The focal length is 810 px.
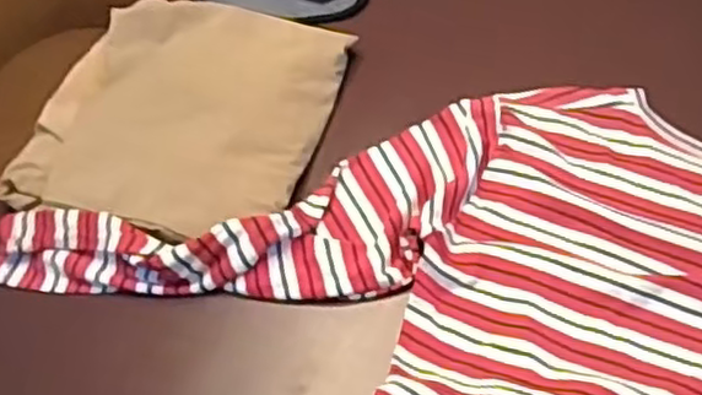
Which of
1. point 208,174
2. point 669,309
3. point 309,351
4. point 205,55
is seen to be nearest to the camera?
point 669,309

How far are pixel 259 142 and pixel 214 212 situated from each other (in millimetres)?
81

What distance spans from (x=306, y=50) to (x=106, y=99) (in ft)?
0.626

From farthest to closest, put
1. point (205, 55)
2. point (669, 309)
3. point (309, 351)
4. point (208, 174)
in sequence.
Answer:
point (205, 55) → point (208, 174) → point (309, 351) → point (669, 309)

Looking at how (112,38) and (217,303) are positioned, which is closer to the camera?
(217,303)

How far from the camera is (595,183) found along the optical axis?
654mm

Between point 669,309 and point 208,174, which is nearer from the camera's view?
point 669,309

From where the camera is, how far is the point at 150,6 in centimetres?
81.3

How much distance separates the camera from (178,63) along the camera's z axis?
78.8cm

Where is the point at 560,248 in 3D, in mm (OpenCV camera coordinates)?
(166, 41, 620)

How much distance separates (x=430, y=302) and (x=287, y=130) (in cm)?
21.0

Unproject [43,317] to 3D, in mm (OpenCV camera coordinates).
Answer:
(-256, 104, 723)

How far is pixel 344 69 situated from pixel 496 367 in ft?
1.123

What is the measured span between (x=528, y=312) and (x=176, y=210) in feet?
0.975

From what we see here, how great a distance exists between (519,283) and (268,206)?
212 millimetres

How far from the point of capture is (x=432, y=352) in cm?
58.7

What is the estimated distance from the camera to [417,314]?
2.002 ft

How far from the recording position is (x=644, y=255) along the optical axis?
59.8 cm

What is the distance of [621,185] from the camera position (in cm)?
64.8

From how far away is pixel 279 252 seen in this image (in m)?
0.658

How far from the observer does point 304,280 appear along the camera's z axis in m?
0.649

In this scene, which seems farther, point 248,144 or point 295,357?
point 248,144

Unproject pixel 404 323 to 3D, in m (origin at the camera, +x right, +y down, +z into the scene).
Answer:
(0.042, 0.097, 0.610)
